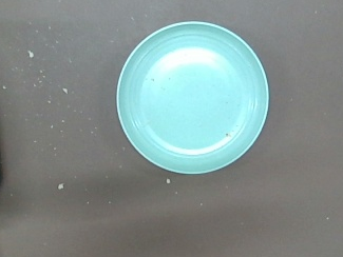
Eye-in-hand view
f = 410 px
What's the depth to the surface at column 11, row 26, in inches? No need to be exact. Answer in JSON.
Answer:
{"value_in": 21}
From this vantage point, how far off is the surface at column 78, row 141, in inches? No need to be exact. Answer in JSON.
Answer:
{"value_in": 22}
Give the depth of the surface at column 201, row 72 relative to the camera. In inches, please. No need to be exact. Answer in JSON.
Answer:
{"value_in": 22}
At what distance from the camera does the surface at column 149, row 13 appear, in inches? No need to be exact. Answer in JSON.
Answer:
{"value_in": 21}
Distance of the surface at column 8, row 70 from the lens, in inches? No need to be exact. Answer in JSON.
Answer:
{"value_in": 22}
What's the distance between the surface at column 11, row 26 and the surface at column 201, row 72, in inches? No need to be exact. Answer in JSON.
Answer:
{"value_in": 10}
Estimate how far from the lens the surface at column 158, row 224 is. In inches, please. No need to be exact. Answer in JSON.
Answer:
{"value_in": 23}
